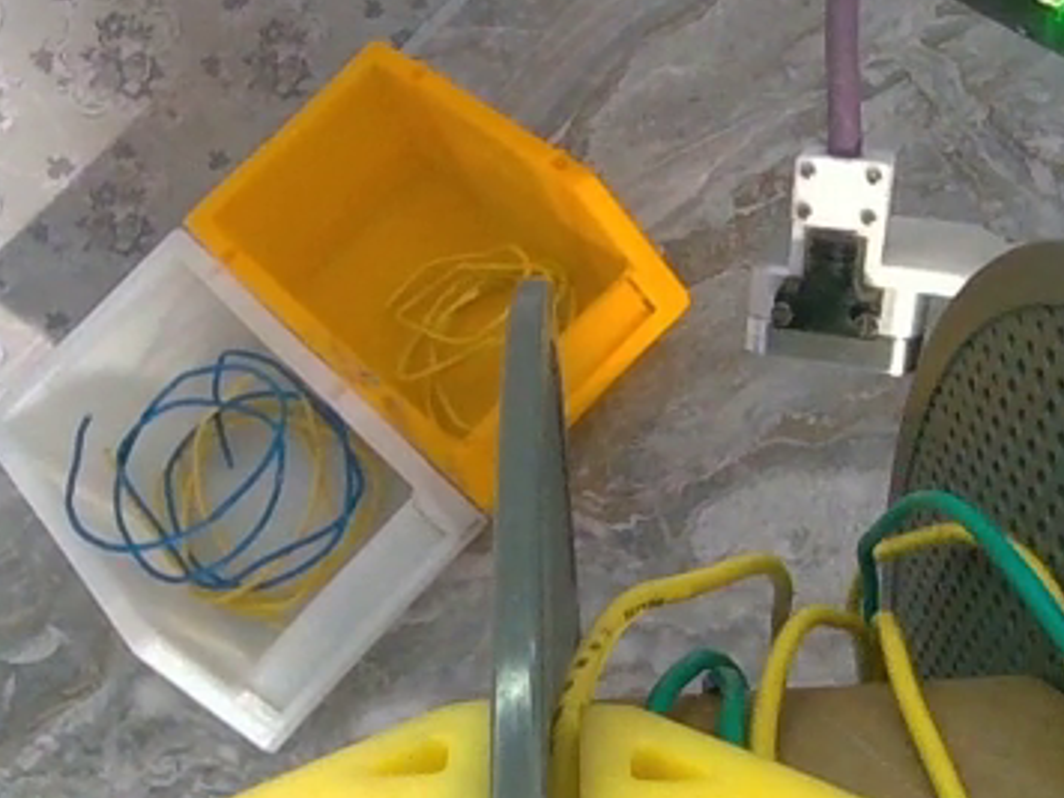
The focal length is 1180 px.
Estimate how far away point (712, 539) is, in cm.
45.3
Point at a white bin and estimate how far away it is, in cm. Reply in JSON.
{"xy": [255, 673], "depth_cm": 43.7}
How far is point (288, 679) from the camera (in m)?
0.44
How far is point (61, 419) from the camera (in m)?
0.49
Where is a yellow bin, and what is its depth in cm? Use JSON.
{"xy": [401, 201], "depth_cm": 57.1}
